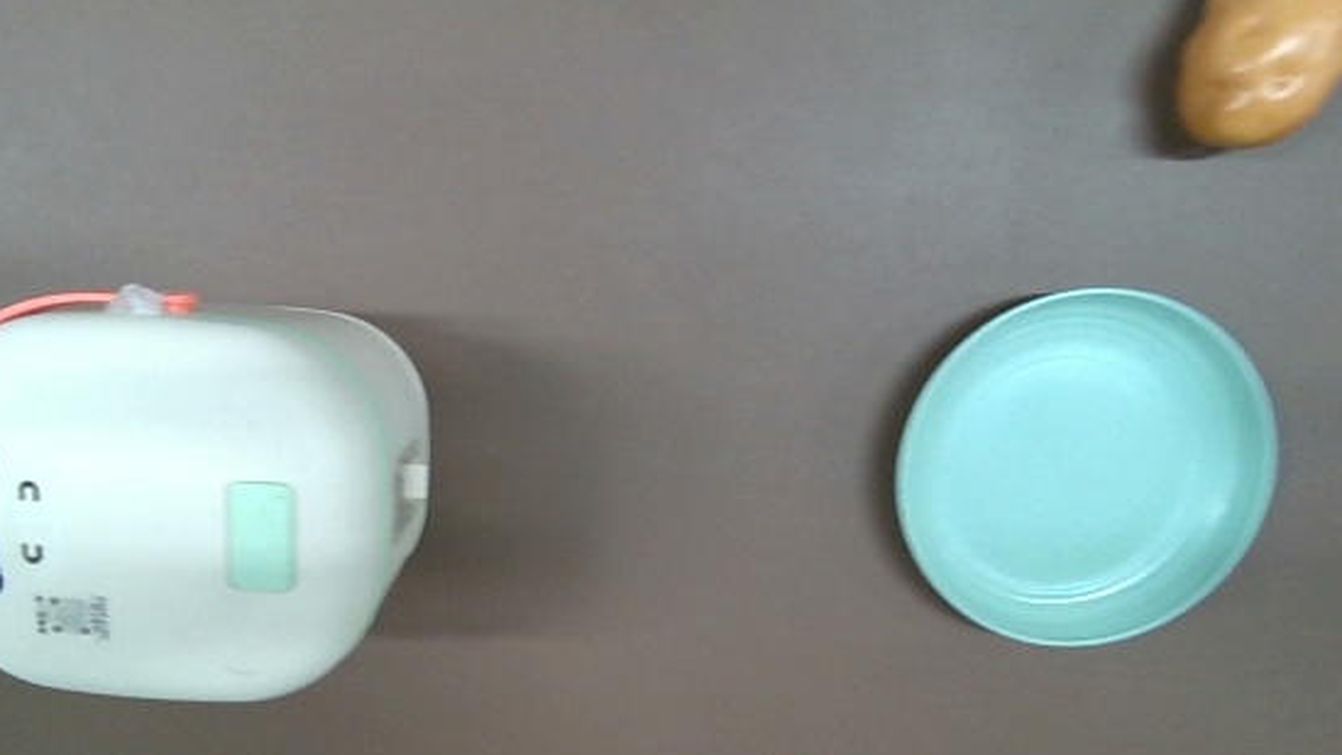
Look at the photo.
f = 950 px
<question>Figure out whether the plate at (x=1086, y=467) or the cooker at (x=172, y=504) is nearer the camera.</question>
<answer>The cooker.</answer>
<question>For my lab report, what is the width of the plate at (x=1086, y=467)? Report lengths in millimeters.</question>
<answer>About 202 mm, judging by the image.</answer>
